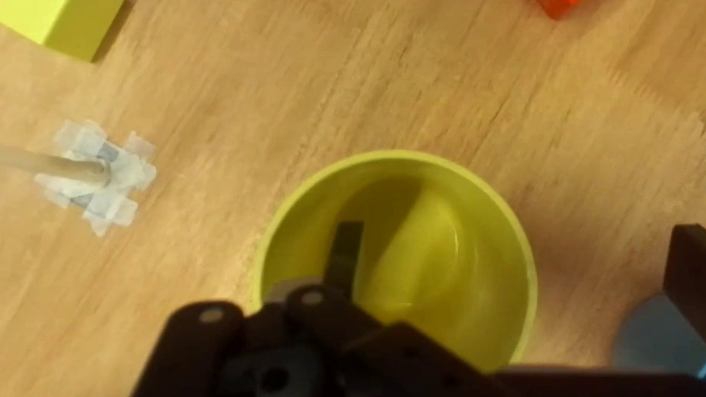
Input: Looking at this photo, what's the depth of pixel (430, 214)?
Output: The z-distance from the camera to pixel (430, 214) is 248 mm.
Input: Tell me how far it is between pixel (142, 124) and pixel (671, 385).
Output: The Euclidean distance from pixel (142, 124) to pixel (671, 385) measures 239 mm.
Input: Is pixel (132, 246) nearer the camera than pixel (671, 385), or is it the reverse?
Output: Of pixel (132, 246) and pixel (671, 385), nearest the camera position is pixel (671, 385).
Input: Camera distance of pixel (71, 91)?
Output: The range from the camera to pixel (71, 91) is 269 mm.
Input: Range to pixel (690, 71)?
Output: The range from the camera to pixel (690, 71) is 240 mm.
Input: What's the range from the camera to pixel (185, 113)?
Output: Looking through the camera, pixel (185, 113) is about 264 mm away.
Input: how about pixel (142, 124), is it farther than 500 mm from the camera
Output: no
